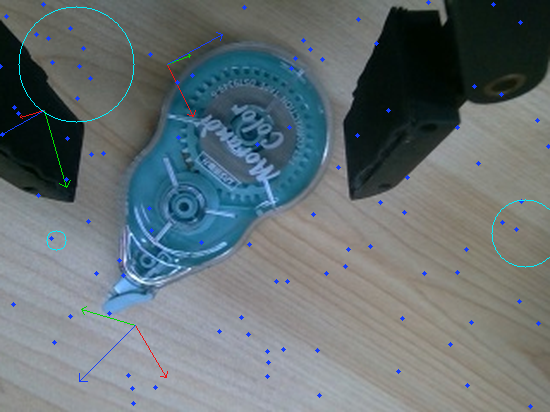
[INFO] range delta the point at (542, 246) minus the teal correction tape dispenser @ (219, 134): 3.2 cm
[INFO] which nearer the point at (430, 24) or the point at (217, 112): The point at (430, 24)
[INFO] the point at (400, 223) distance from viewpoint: 12.9 cm
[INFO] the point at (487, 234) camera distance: 13.3 cm
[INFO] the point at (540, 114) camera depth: 13.1 cm
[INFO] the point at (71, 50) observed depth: 11.2 cm
